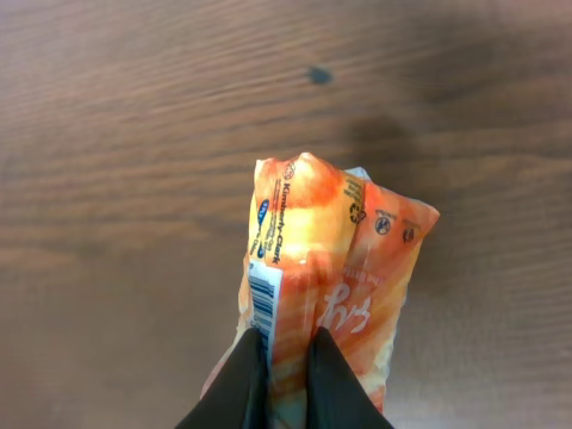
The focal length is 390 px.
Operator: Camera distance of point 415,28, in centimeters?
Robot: Approximately 21.6 centimeters.
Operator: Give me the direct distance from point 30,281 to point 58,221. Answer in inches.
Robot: About 1.6 inches.
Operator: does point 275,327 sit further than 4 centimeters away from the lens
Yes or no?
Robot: yes
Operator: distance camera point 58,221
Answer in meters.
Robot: Somewhere near 0.245 meters.
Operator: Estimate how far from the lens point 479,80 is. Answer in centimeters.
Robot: About 20.0 centimeters.
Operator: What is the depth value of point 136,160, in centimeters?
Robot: Roughly 24.1 centimeters.
